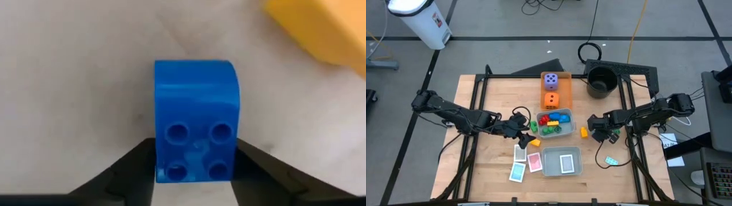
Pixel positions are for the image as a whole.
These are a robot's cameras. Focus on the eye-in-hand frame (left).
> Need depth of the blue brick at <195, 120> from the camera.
It's about 0.084 meters away.
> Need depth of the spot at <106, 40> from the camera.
It's about 0.092 meters away.
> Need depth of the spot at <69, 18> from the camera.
It's about 0.087 meters away.
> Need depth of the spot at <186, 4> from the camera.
It's about 0.094 meters away.
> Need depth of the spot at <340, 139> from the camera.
It's about 0.128 meters away.
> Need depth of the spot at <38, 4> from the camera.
It's about 0.083 meters away.
